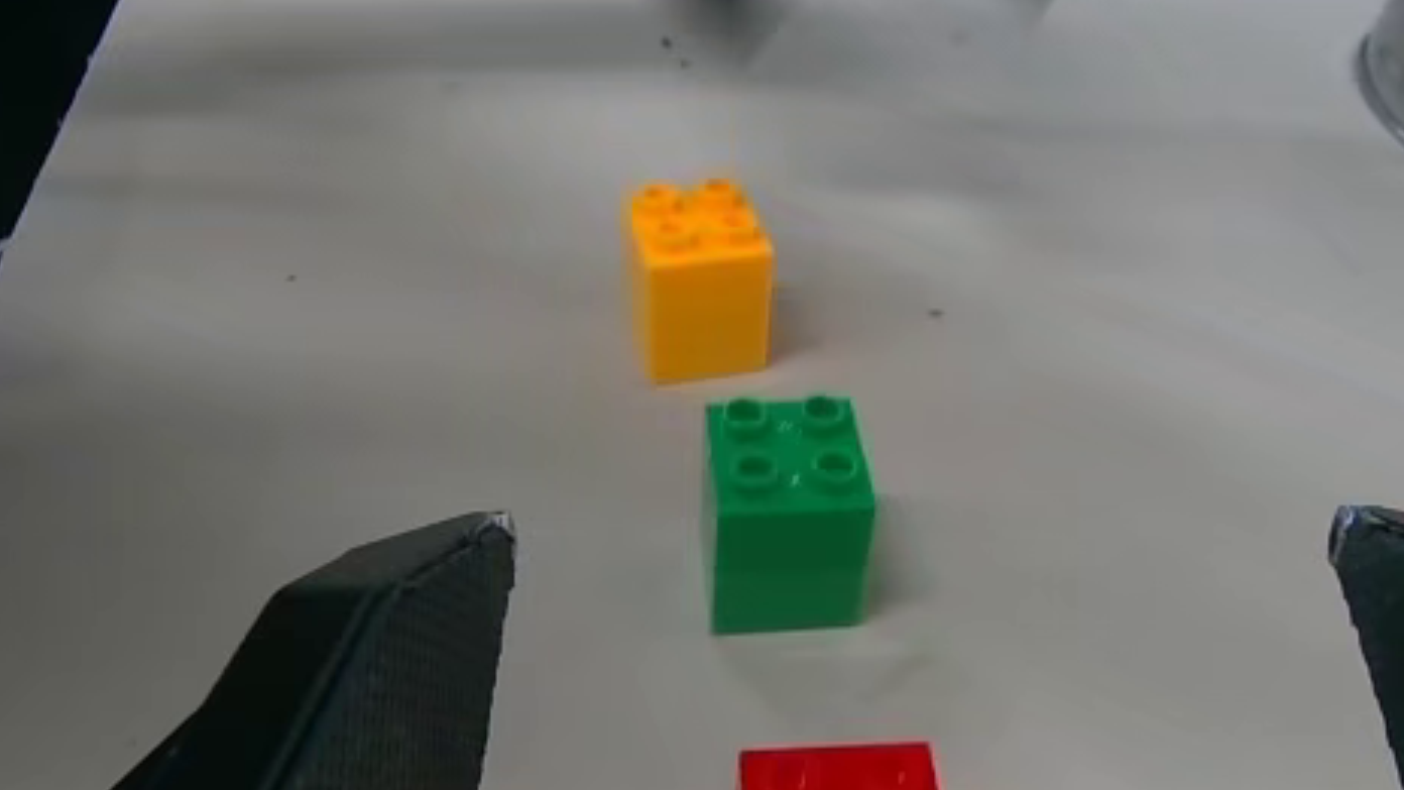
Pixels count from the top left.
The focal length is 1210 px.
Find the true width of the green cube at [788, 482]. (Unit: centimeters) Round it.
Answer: 3
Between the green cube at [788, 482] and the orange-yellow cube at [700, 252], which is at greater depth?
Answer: orange-yellow cube
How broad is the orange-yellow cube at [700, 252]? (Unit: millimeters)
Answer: 33
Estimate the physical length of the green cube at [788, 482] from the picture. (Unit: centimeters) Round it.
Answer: 5
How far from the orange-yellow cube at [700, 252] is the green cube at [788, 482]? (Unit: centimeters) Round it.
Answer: 7
